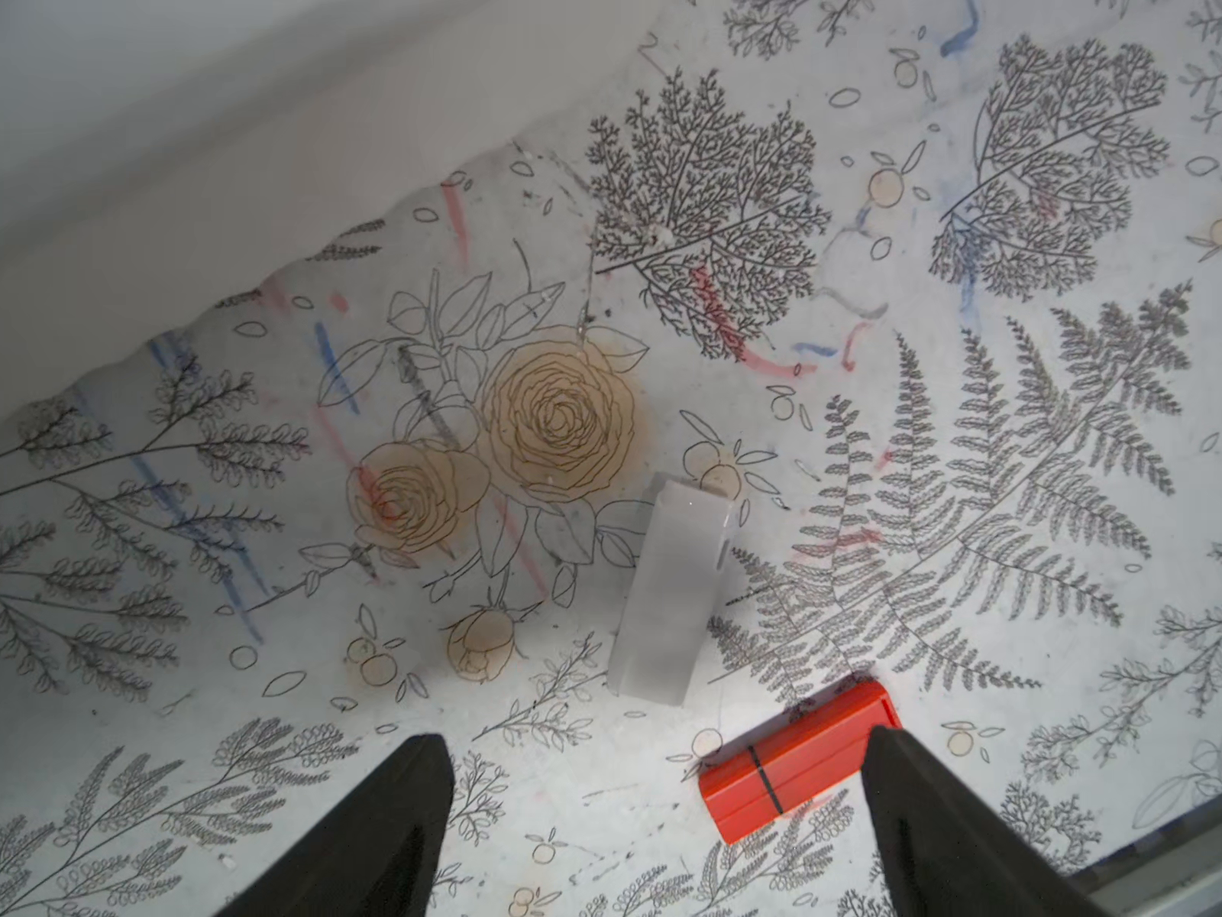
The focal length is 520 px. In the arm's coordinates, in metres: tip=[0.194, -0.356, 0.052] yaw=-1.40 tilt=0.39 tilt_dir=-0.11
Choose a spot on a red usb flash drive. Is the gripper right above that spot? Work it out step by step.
Red usb flash drive: pixel (758, 785)
Going straight down, the gripper lands at: (629, 663)
Offset right in the image ~ 0.033 m
Offset up in the image ~ -0.031 m
Image right, in the arm's axes = (cos(yaw), sin(yaw)) = (cos(-1.40), sin(-1.40)) = (0.170, -0.985)
Image up, in the arm's axes = (-sin(yaw), cos(yaw)) = (0.985, 0.170)
Move = offset right * image right + offset up * image up = 0.033 * (0.170, -0.985) + (-0.031) * (0.985, 0.170) = (-0.025, -0.038) m
Target = tip + move = (0.194, -0.356) + (-0.025, -0.038) = (0.169, -0.394) m
Length of the move = sqrt((-0.025)**2 + (-0.038)**2) = 0.045 m
Lined up (within 0.02 m)? 0.045 >= 0.02, so no
